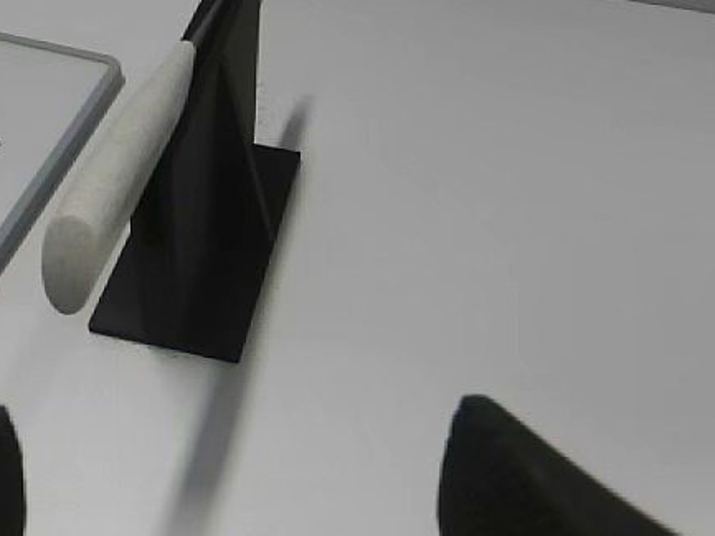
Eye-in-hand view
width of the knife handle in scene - 22 mm
